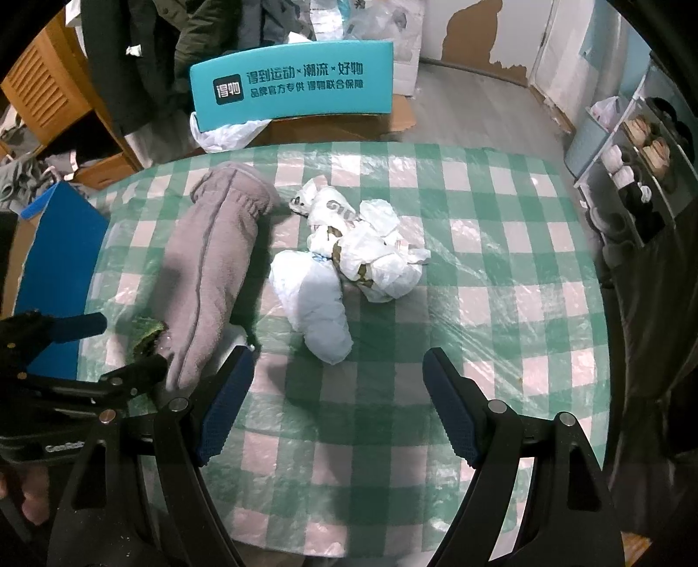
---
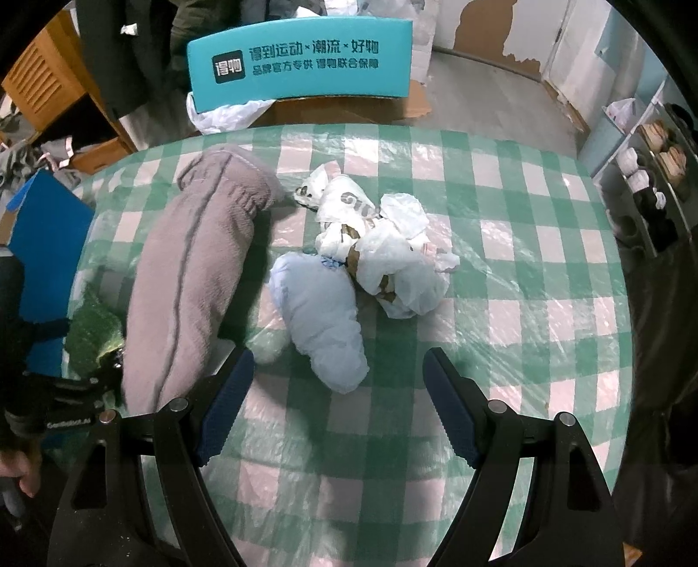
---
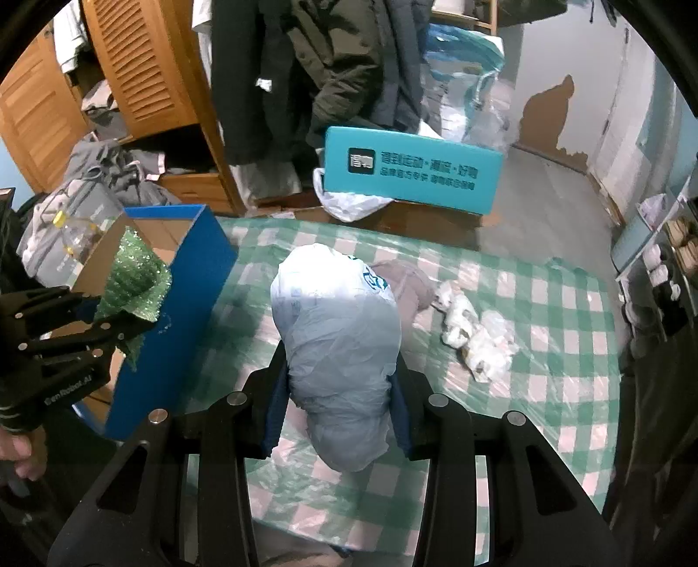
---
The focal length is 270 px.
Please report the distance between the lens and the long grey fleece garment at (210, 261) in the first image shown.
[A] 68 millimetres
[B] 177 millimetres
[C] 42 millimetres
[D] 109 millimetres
[B]
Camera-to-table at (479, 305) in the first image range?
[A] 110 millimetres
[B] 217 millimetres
[B]
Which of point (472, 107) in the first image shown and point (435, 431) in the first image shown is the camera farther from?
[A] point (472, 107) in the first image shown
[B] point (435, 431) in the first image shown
[A]
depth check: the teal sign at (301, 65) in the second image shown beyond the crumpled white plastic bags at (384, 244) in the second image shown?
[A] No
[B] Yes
[B]
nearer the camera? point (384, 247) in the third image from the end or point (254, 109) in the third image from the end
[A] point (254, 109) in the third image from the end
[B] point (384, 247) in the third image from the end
[B]
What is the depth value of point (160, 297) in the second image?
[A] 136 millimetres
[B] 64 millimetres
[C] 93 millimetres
[A]
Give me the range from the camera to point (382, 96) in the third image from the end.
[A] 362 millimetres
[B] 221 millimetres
[A]
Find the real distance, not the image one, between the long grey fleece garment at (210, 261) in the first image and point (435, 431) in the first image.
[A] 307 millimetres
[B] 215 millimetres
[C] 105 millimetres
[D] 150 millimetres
[B]
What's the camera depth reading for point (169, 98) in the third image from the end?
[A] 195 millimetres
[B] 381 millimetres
[B]
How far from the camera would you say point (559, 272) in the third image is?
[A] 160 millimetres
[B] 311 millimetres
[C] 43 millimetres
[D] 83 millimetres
[B]
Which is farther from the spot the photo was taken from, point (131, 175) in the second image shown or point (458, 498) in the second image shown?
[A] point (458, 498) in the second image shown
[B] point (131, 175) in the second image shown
[B]
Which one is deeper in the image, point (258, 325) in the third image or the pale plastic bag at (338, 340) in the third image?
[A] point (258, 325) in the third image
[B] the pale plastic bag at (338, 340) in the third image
[A]
